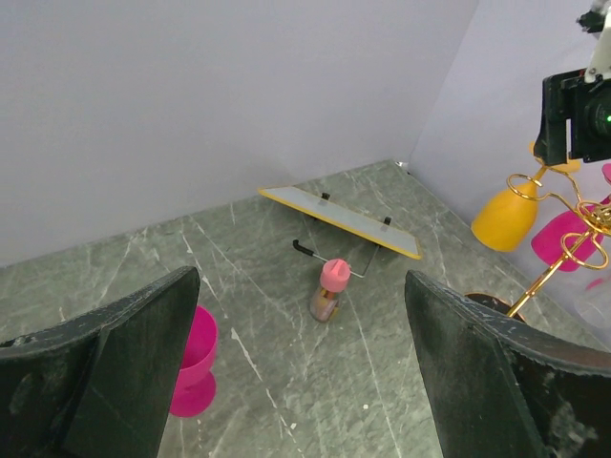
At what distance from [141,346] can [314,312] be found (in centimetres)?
53.5

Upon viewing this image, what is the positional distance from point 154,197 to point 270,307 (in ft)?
0.96

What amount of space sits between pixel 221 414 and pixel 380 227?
0.43m

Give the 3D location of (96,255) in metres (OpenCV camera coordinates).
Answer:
(-0.365, 0.042, 0.653)

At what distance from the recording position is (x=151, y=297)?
111mm

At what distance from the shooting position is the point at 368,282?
0.71m

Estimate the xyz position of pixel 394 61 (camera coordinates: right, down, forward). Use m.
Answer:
(0.184, -0.347, 0.758)

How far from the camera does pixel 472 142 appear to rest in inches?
33.77

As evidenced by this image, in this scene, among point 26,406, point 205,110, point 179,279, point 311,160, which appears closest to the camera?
point 26,406

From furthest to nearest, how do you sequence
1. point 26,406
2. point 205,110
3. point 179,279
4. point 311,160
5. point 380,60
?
point 311,160, point 380,60, point 205,110, point 179,279, point 26,406

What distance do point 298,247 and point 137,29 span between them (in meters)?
0.44

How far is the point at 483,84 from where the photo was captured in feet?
2.61

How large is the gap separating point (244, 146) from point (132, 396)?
0.66 m

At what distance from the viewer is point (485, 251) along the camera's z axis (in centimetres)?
82.6

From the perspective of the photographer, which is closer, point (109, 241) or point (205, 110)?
point (205, 110)

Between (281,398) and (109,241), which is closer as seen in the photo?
(281,398)

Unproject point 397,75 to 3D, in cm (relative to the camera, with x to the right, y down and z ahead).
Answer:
(19.8, -33.1, 79.0)

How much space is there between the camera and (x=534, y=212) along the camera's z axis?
22.83 inches

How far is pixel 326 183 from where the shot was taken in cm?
90.0

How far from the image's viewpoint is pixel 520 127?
0.76m

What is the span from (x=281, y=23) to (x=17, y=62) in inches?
14.01

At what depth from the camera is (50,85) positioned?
470 mm

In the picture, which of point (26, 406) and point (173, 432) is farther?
point (173, 432)
